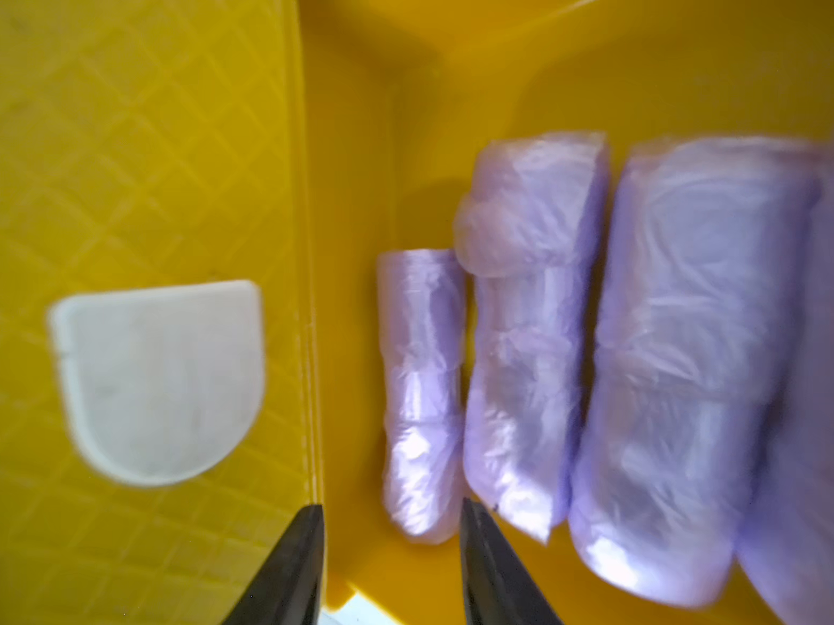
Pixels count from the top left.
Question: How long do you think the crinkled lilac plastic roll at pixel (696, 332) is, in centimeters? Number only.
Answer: 10.1

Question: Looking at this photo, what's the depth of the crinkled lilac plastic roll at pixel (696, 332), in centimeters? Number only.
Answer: 7.6

